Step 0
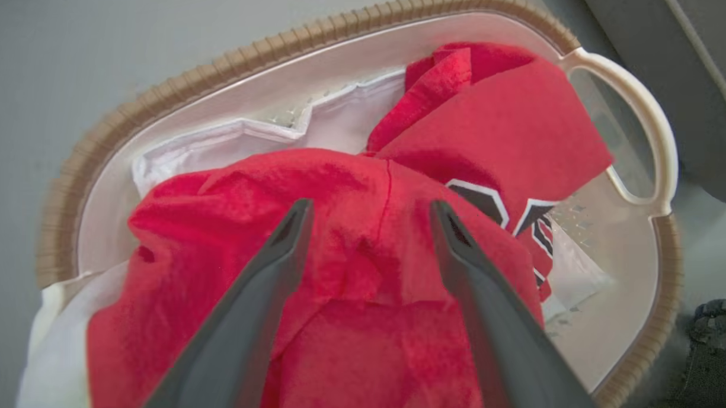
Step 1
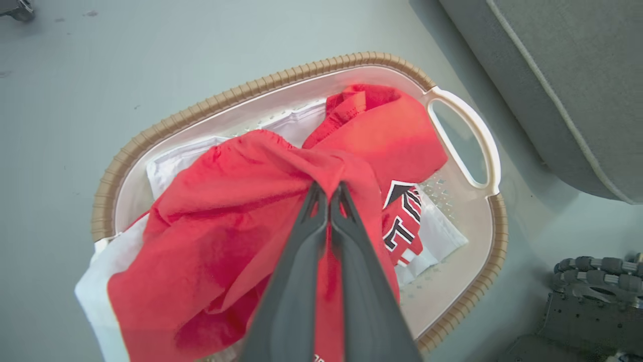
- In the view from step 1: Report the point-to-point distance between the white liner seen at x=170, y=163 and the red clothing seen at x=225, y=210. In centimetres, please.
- Approximately 8.7 centimetres
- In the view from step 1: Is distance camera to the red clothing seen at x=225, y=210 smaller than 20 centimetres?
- Yes
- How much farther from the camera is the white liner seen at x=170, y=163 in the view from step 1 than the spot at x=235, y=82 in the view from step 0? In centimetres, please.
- 5.1 centimetres
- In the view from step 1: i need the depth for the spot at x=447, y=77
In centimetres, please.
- Approximately 44.5 centimetres
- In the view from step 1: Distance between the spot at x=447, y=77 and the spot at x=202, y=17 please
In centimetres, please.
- Approximately 41.8 centimetres
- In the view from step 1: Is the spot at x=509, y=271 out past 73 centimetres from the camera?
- No
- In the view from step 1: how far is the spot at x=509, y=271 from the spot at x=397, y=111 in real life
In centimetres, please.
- Approximately 38.2 centimetres
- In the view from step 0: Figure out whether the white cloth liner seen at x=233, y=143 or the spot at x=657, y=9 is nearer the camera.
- The white cloth liner seen at x=233, y=143
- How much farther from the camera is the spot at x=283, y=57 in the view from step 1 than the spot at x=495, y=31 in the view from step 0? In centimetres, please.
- 19.1 centimetres
